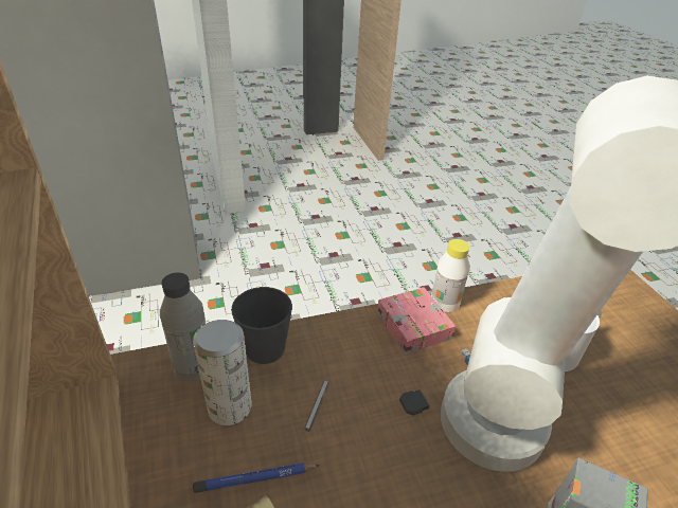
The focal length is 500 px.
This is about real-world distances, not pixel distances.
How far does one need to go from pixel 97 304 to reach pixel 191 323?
135.1 cm

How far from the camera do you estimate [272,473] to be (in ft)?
1.771

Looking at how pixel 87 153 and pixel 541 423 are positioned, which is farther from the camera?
pixel 87 153

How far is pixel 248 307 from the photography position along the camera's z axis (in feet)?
2.203

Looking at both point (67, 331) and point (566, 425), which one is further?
point (566, 425)

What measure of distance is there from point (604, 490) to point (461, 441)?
8.75 inches

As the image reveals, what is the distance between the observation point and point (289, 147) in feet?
8.998

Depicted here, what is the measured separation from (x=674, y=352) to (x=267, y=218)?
171.5 cm

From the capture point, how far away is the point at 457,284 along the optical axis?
0.724m

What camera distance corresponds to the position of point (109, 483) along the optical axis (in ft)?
1.712

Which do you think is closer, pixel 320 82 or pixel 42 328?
pixel 42 328

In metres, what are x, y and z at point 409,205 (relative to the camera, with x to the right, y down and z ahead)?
(0.331, -0.226, 2.331)

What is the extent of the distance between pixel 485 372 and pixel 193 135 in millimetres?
2628

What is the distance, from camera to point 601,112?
0.373 meters

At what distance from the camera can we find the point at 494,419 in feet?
1.724

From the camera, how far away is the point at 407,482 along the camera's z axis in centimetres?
54.9

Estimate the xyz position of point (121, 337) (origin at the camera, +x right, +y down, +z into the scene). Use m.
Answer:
(-0.717, 0.274, 1.635)
